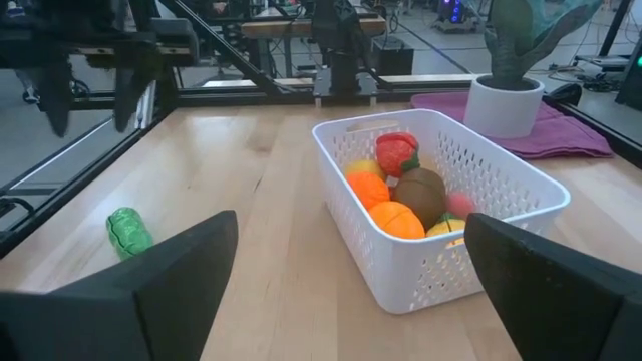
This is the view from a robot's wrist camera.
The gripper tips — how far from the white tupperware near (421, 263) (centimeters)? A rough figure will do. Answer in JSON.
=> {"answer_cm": 12}
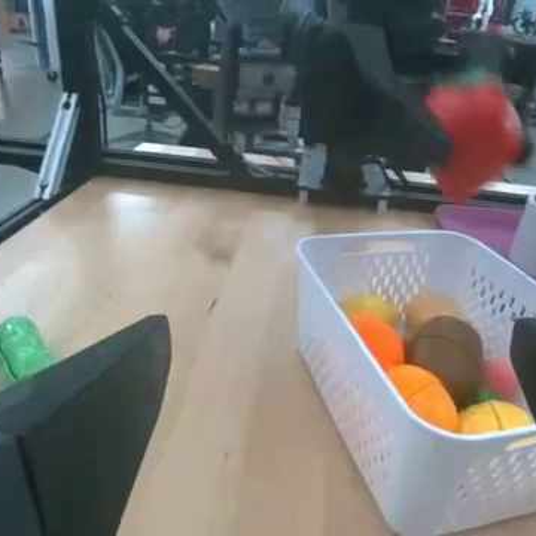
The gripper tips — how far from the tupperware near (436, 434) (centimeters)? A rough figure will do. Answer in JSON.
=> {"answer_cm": 13}
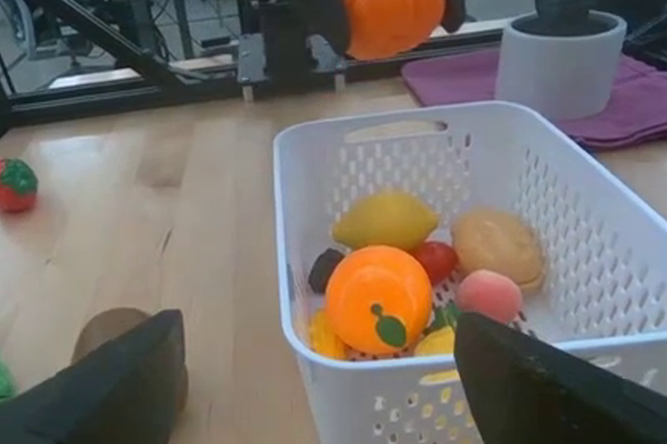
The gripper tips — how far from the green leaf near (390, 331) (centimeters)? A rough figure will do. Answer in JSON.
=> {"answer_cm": 15}
